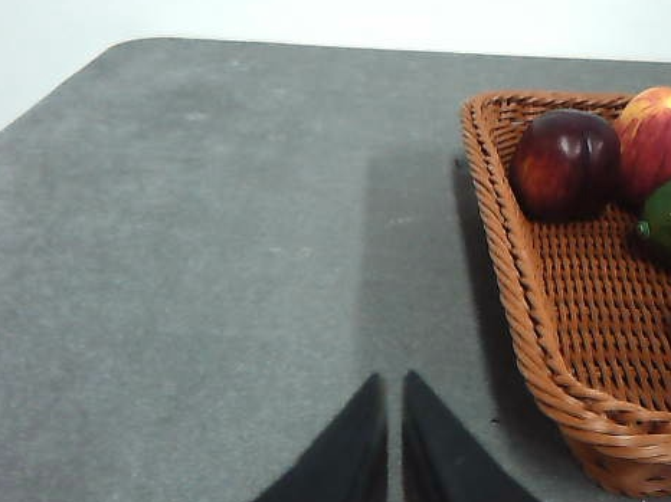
how far the dark plum at (565, 163) from the surface at (532, 248)
Give it in m. Tell me briefly.
Answer:
roughly 0.051 meters
Depth estimate for the surface at (29, 26), please. Give it in m. Tell me briefly.
Answer:
The camera is 0.712 meters from the surface at (29, 26).
What's the distance to the dark plum at (565, 163) from the camera position? Give it in m. Tell me briefly.
Answer:
It's roughly 0.354 meters from the lens.
The surface at (532, 248) closer than 0.2 meters to the lens?
Answer:
Nope
What is the range offset of the surface at (79, 279) behind the surface at (264, 423)? Give it in m. Tell me briefly.
Answer:
The surface at (79, 279) is farther by 0.083 meters.
From where this photo was taken, how far away is the surface at (154, 200)? Give it in m. Tell me briefly.
Answer:
Roughly 0.423 meters from the viewpoint.
How far off is the surface at (121, 481) from whoever took this picture? Give it in m. Tell me briefly.
Answer:
It's roughly 0.248 meters from the lens.
